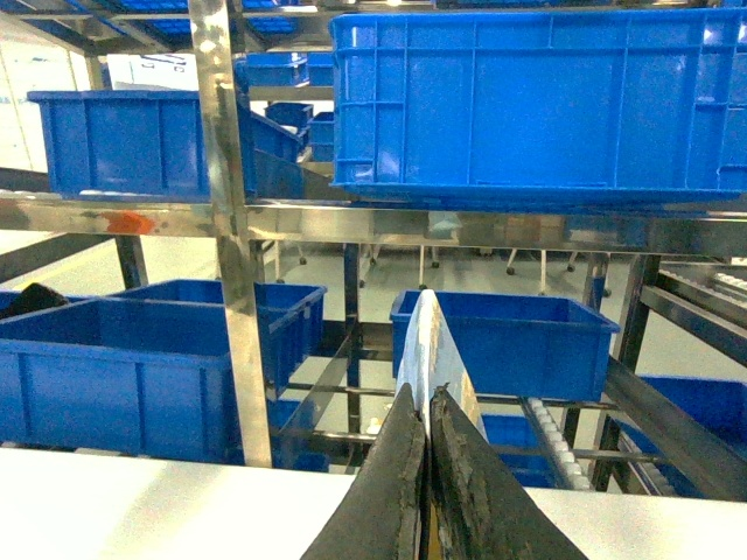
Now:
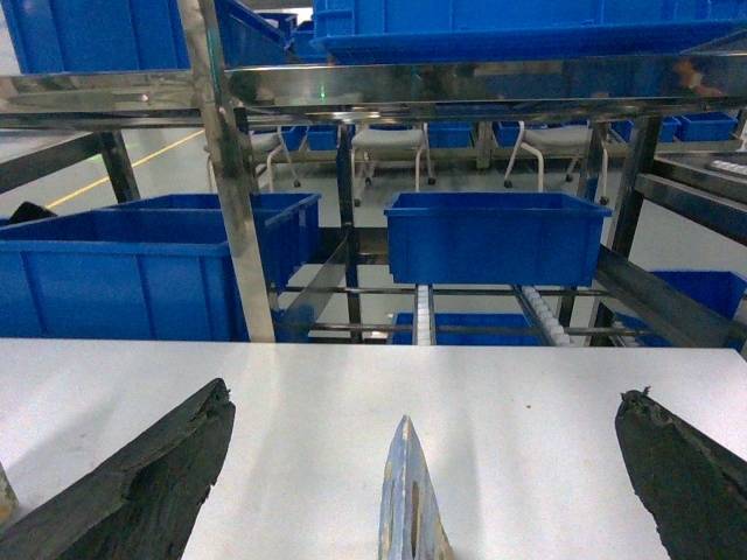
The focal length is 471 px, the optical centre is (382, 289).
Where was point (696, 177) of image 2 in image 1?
[701, 296]
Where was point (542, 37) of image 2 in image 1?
[556, 194]
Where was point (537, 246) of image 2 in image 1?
[544, 358]
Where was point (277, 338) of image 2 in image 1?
[273, 459]
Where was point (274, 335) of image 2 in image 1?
[271, 456]
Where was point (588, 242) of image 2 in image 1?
[597, 358]
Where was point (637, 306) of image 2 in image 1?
[646, 424]
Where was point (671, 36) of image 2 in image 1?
[681, 199]
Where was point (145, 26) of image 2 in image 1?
[171, 139]
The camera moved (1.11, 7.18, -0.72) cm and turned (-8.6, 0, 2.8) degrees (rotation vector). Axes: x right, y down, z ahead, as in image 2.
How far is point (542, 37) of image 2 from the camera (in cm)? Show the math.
Same point in image 1: (556, 194)
Lens distortion: small
Without the rotation = (556, 194) rotated by (8.6, 0, -2.8) degrees = (557, 109)
Parallax in y = 109 - 37 = 72 px
Pixels from centre = 109 - 289 = -180 px
Depth = (focal length × move down - pixels from centre × move ahead) / parallax = (471 × 7.18 - (-180) × (-0.72)) / 72 = (3381.78 - 129.6) / 72 = 3252.18 / 72 = 45.2 cm
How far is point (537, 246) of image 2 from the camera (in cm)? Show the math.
Same point in image 1: (544, 358)
Lens distortion: small
Without the rotation = (544, 358) rotated by (8.6, 0, -2.8) degrees = (544, 279)
Parallax in y = 279 - 246 = 33 px
Pixels from centre = 279 - 289 = -10 px
Depth = (focal length × move down - pixels from centre × move ahead) / parallax = (471 × 7.18 - (-10) × (-0.72)) / 33 = (3381.78 - 7.2) / 33 = 3374.58 / 33 = 102.3 cm
